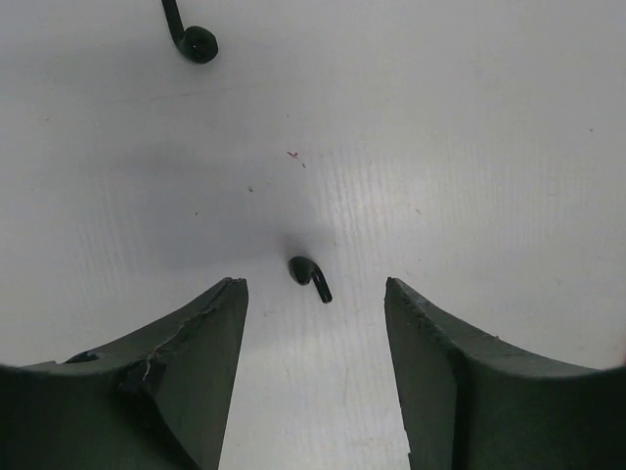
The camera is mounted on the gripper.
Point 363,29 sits 18.6 cm from the camera.
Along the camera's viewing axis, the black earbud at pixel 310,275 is 19.9 cm out.
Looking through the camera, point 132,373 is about 6.1 cm away.
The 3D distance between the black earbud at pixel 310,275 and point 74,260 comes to 11.7 cm.
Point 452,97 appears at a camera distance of 19.9 cm.
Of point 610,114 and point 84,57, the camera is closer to point 84,57.
